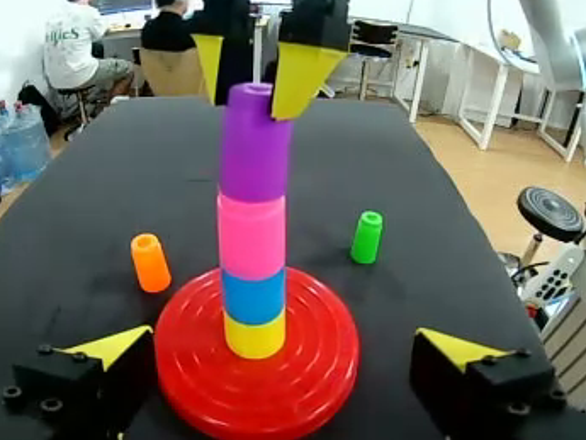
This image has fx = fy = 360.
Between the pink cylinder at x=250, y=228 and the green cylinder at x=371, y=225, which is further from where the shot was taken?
green cylinder
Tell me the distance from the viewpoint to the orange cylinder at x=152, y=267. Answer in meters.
0.316
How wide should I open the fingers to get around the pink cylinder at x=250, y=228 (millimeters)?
36
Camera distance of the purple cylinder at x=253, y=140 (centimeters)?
16.6
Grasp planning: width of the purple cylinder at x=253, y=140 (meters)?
0.032
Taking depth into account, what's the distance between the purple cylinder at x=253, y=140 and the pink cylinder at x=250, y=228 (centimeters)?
4.9
